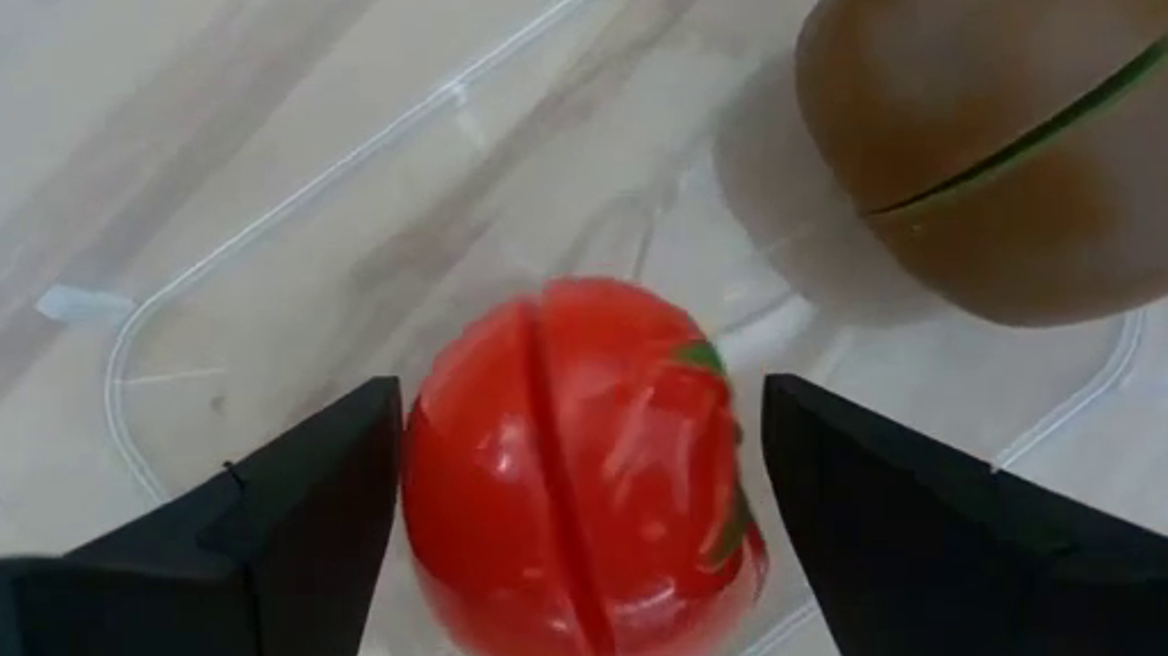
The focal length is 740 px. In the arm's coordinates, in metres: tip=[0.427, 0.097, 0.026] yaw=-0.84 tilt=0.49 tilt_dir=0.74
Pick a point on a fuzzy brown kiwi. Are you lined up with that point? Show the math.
Fuzzy brown kiwi: at (998, 94)
Going straight down, the gripper lands at: (581, 401)
Offset right in the image ≈ 0.054 m
Offset up in the image ≈ 0.041 m
Image right, in the arm's axes = (cos(yaw), sin(yaw)) = (cos(-0.84), sin(-0.84)) = (0.667, -0.745)
Image up, in the arm's axes = (-sin(yaw), cos(yaw)) = (0.745, 0.667)
Move = offset right · image right + offset up · image up = 0.054 · (0.667, -0.745) + 0.041 · (0.745, 0.667) = (0.067, -0.013) m
Goal = tip + move = (0.427, 0.097) + (0.067, -0.013) = (0.494, 0.084) m
Distance to move = √(0.067² + (-0.013)²) = 0.068 m
Lined up (within 0.02 m)? 0.068 ≥ 0.02, so no
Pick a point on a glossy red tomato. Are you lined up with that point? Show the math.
Glossy red tomato: at (588, 481)
Going straight down, the gripper lands at: (581, 401)
Offset right in the image ≈ -0.002 m
Offset up in the image ≈ -0.008 m
Image right, in the arm's axes = (cos(yaw), sin(yaw)) = (cos(-0.84), sin(-0.84)) = (0.667, -0.745)
Image up, in the arm's axes = (-sin(yaw), cos(yaw)) = (0.745, 0.667)
Move = offset right · image right + offset up · image up = -0.002 · (0.667, -0.745) + (-0.008) · (0.745, 0.667) = (-0.007, -0.004) m
Goal = tip + move = (0.427, 0.097) + (-0.007, -0.004) = (0.420, 0.093) m
Distance to move = √((-0.007)² + (-0.004)²) = 0.008 m
Lined up (within 0.02 m)? 0.008 < 0.02, so yes
